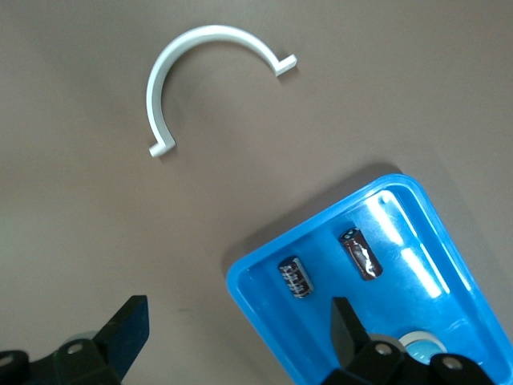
**Which is safer from a crop that removes the bottom part of the photo, the white curved bracket near <200, 35> or the electrolytic capacitor near <353, 241>?
(A) the white curved bracket
(B) the electrolytic capacitor**
(A) the white curved bracket

**Trimming the picture strip by strip from its top, does the white curved bracket near <200, 35> survive longer than the electrolytic capacitor near <353, 241>?
(A) yes
(B) no**
(B) no

**To push the electrolytic capacitor near <353, 241> toward the white curved bracket near <200, 35>, which side of the electrolytic capacitor near <353, 241> does my hand go on, right or left, from the camera's view?
(A) left
(B) right**
(B) right

**If sunlight bounced off a mirror at the electrolytic capacitor near <353, 241> and landed on the white curved bracket near <200, 35>, which way in the frame would the reflected light travel, left or right?
(A) right
(B) left**
(B) left

**Suppose the tray near <426, 290> and a cup placed at the exact middle of the image trade positions. Which way does the cup travel, left or right?
(A) right
(B) left**
(A) right

